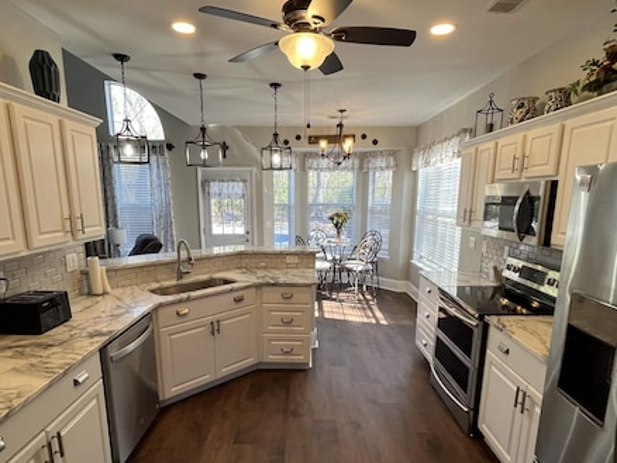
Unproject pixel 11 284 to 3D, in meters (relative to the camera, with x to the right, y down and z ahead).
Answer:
(-1.75, 0.33, 2.15)

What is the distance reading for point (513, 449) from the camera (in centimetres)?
193

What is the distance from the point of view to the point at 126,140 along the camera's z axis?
3696 millimetres

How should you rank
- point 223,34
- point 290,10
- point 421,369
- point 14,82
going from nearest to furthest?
point 290,10 < point 14,82 < point 223,34 < point 421,369

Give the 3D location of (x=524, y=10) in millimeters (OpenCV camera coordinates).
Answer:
(1356, -1364, 2504)

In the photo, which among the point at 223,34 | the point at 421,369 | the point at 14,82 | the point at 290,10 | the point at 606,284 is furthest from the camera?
the point at 421,369

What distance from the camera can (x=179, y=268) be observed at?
324 centimetres

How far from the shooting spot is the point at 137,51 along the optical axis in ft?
10.7

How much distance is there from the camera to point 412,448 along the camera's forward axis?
2332mm

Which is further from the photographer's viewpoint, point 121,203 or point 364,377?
point 121,203

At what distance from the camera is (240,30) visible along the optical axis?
9.27ft

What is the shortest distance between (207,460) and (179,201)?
4.93 meters

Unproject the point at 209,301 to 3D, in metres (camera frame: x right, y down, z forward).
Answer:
(-0.80, 0.58, 2.92)

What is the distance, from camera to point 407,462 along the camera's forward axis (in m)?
2.20

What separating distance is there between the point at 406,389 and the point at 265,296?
4.88 ft

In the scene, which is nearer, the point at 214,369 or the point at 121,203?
the point at 214,369

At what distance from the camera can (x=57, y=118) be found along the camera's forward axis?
217cm

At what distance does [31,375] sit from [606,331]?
2.16 m

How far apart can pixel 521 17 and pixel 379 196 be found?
421 cm

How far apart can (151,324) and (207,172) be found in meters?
4.38

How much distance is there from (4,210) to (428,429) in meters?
2.86

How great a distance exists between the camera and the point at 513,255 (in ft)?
10.5
